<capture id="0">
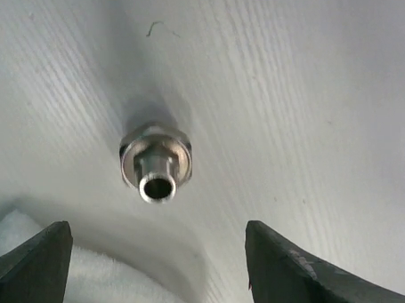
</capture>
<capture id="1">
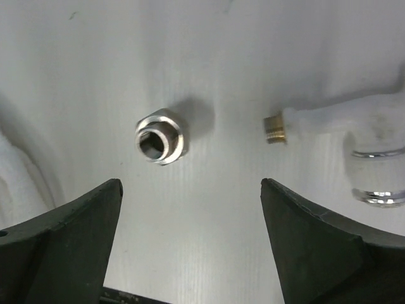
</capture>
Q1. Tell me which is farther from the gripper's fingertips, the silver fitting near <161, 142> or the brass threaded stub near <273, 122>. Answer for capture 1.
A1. brass threaded stub

